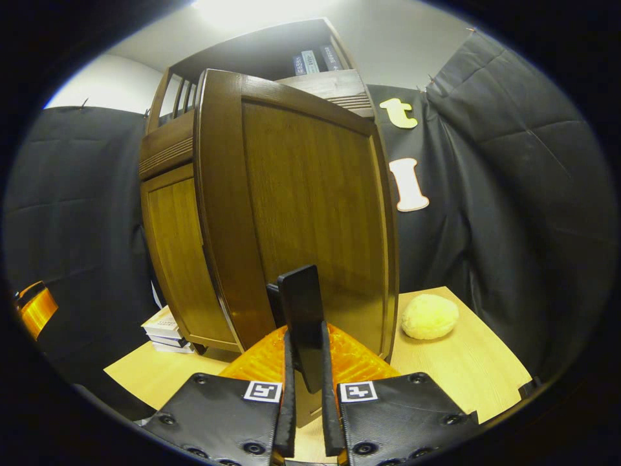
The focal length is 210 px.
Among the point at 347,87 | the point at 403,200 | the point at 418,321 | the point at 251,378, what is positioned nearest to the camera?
the point at 251,378

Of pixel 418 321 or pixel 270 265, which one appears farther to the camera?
pixel 418 321

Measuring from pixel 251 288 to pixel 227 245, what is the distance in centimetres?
3.8

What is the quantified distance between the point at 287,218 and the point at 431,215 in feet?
3.704

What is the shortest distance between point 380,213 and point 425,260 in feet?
3.222

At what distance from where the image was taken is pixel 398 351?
1.573 feet

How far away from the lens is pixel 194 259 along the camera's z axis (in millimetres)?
399

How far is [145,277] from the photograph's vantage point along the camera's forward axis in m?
0.838

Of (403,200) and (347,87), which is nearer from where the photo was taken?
(347,87)

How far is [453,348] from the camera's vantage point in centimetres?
40.4

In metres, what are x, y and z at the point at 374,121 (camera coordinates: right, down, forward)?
(0.108, -0.213, 0.293)

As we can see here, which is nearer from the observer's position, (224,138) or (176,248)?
(224,138)

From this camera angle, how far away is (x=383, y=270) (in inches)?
13.04

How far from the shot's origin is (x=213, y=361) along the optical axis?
1.618 feet

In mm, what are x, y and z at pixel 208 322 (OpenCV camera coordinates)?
(-263, 260, 445)

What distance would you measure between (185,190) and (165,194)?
0.215 feet

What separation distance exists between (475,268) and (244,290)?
43.25 inches

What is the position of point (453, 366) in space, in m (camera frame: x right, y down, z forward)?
(0.375, 0.392, 0.336)

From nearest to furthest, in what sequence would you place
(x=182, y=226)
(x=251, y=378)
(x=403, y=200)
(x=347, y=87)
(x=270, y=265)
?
(x=251, y=378) → (x=270, y=265) → (x=347, y=87) → (x=182, y=226) → (x=403, y=200)

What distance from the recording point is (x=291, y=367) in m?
0.080

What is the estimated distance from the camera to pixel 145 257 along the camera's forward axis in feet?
2.764

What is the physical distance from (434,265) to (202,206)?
127.6 centimetres

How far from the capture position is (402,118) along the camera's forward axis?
1.021 metres
